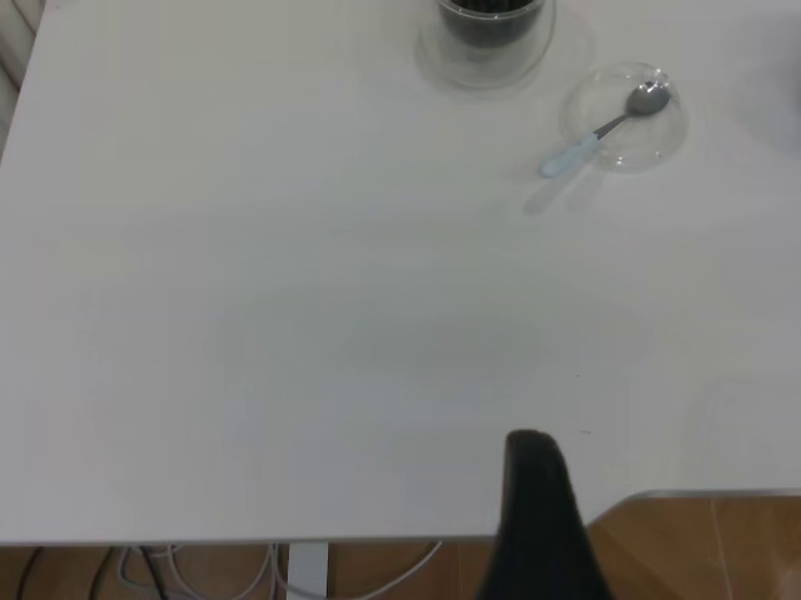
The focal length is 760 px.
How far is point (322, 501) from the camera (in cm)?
47.1
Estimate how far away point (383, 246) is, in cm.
54.0
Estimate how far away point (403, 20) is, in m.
0.62
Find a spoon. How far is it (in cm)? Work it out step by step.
Location: (648, 99)
Edges: (539, 171), (666, 87)
Size in the image = √((666 - 539)² + (171 - 87)²) = 152 px
True size ≈ 11.6 cm
Distance from the camera = focal length · true size / size in the image = 760 · 11.6 / 152 = 58.0 cm
